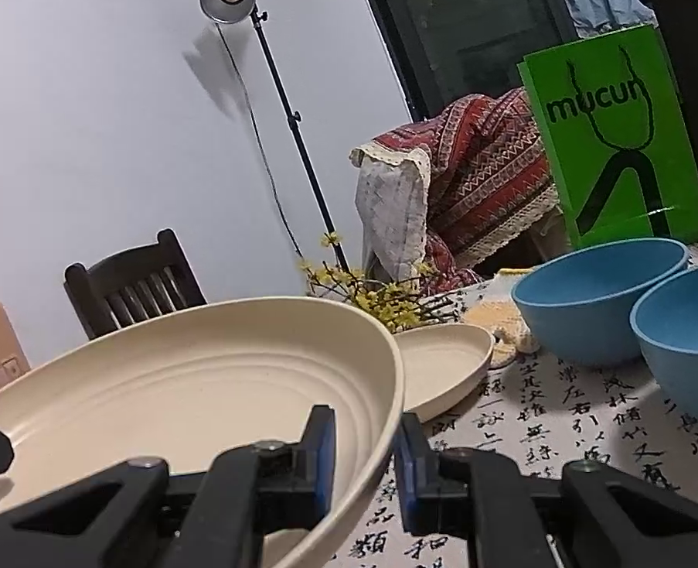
The camera's distance to the spot at (x=545, y=46) is greater than its distance to the spot at (x=11, y=359) by 1.28 m.
The Euclidean distance from the spot at (x=302, y=189) to the spot at (x=191, y=196) measures 0.49 m.
The distance from the camera to the spot at (x=12, y=147) is 1.04 m.
From the camera's viewpoint, the farther of the spot at (x=191, y=196) and the spot at (x=140, y=226) is the spot at (x=191, y=196).
The spot at (x=302, y=189) has a depth from the camera of 2.05 m.
